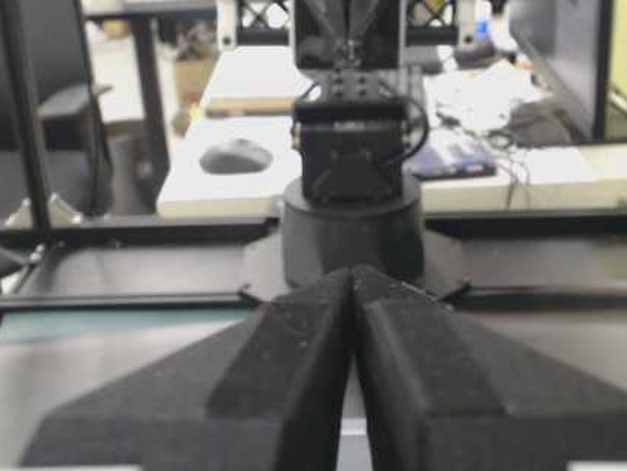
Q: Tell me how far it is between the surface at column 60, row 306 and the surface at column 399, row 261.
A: ~271 mm
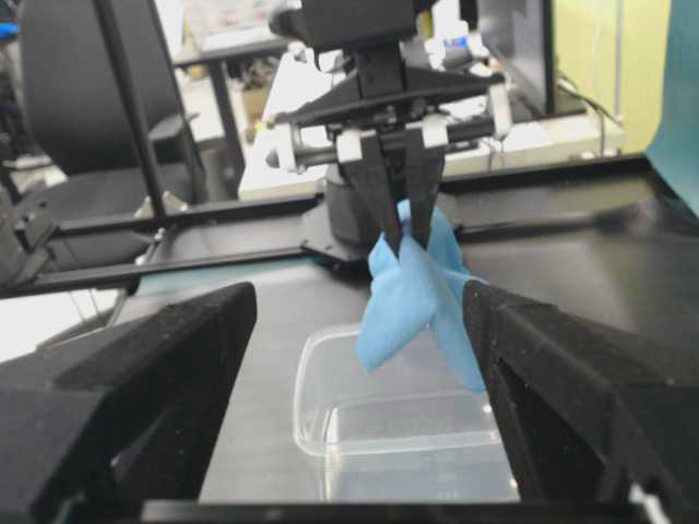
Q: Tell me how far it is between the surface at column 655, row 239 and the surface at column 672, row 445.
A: ~719 mm
